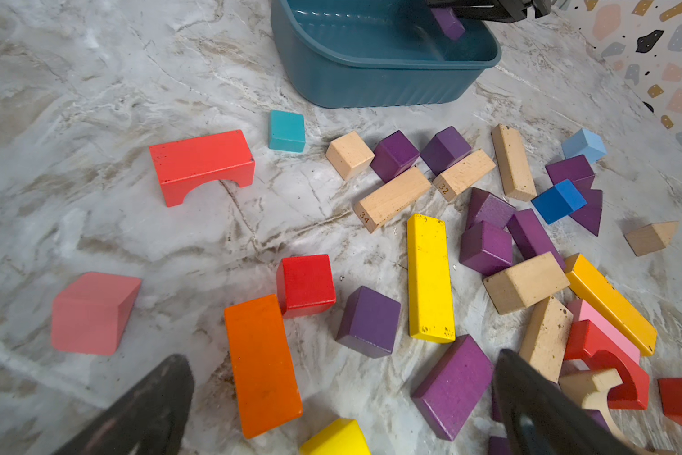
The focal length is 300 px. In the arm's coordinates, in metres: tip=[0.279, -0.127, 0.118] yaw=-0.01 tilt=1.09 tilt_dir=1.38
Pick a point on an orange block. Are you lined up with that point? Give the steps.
Orange block: at (265, 384)
Where the gripper would land if lowered straight down: (298, 380)
Gap right in the picture ≈ -0.016 m
Gap up in the picture ≈ -0.002 m
Picture right, in the arm's axes = (cos(yaw), sin(yaw)) = (cos(-0.01), sin(-0.01)) = (1.000, -0.010)
Picture up, in the arm's axes = (-sin(yaw), cos(yaw)) = (0.010, 1.000)
Move = gap right × picture right + gap up × picture up = -0.016 × (1.000, -0.010) + (-0.002) × (0.010, 1.000) = (-0.016, -0.002) m
Goal = tip + move = (0.279, -0.127) + (-0.016, -0.002) = (0.263, -0.129) m
Length of the move = √((-0.016)² + (-0.002)²) = 0.016 m
Lined up (within 0.02 m)? 0.016 < 0.02, so yes
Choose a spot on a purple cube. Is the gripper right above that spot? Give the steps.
Purple cube: at (449, 394)
Where the gripper would land if lowered straight down: (298, 380)
Gap right in the picture ≈ 0.099 m
Gap up in the picture ≈ -0.005 m
Picture right, in the arm's axes = (cos(yaw), sin(yaw)) = (cos(-0.01), sin(-0.01)) = (1.000, -0.010)
Picture up, in the arm's axes = (-sin(yaw), cos(yaw)) = (0.010, 1.000)
Move = gap right × picture right + gap up × picture up = 0.099 × (1.000, -0.010) + (-0.005) × (0.010, 1.000) = (0.099, -0.006) m
Goal = tip + move = (0.279, -0.127) + (0.099, -0.006) = (0.378, -0.133) m
Length of the move = √(0.099² + (-0.006)²) = 0.099 m
Lined up (within 0.02 m)? 0.099 ≥ 0.02, so no
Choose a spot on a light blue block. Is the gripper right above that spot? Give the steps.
Light blue block: at (286, 124)
Where the gripper would land if lowered straight down: (298, 380)
Gap right in the picture ≈ -0.023 m
Gap up in the picture ≈ 0.170 m
Picture right, in the arm's axes = (cos(yaw), sin(yaw)) = (cos(-0.01), sin(-0.01)) = (1.000, -0.010)
Picture up, in the arm's axes = (-sin(yaw), cos(yaw)) = (0.010, 1.000)
Move = gap right × picture right + gap up × picture up = -0.023 × (1.000, -0.010) + 0.170 × (0.010, 1.000) = (-0.021, 0.170) m
Goal = tip + move = (0.279, -0.127) + (-0.021, 0.170) = (0.258, 0.043) m
Length of the move = √((-0.021)² + 0.170²) = 0.171 m
Lined up (within 0.02 m)? 0.171 ≥ 0.02, so no
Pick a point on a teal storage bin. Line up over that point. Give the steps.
Teal storage bin: at (364, 48)
Where the gripper would land if lowered straight down: (298, 380)
Gap right in the picture ≈ 0.054 m
Gap up in the picture ≈ 0.313 m
Picture right, in the arm's axes = (cos(yaw), sin(yaw)) = (cos(-0.01), sin(-0.01)) = (1.000, -0.010)
Picture up, in the arm's axes = (-sin(yaw), cos(yaw)) = (0.010, 1.000)
Move = gap right × picture right + gap up × picture up = 0.054 × (1.000, -0.010) + 0.313 × (0.010, 1.000) = (0.057, 0.312) m
Goal = tip + move = (0.279, -0.127) + (0.057, 0.312) = (0.336, 0.185) m
Length of the move = √(0.057² + 0.312²) = 0.317 m
Lined up already (within 0.02 m)? 0.317 ≥ 0.02, so no
